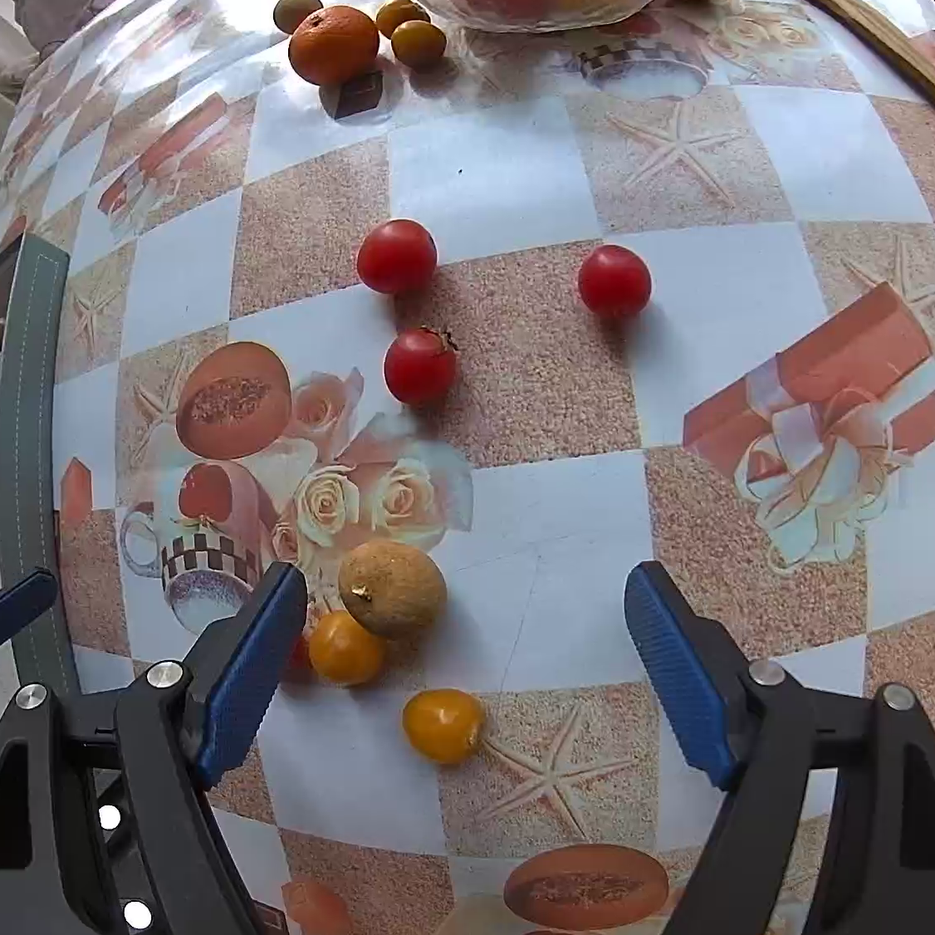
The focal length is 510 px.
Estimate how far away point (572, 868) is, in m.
0.115
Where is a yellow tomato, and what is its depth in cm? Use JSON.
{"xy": [442, 722], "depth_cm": 11.8}
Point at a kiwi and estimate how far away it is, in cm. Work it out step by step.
Position in the image: (391, 588)
Opposite edges: (353, 549), (429, 625)
Size in pixels = √((429 - 353)² + (625 - 549)²) = 107 px
Real size ≈ 2.6 cm
Distance = focal length · real size / size in pixels = 510 · 2.6 / 107 = 12.4 cm
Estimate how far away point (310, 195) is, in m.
0.170
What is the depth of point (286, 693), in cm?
14.6
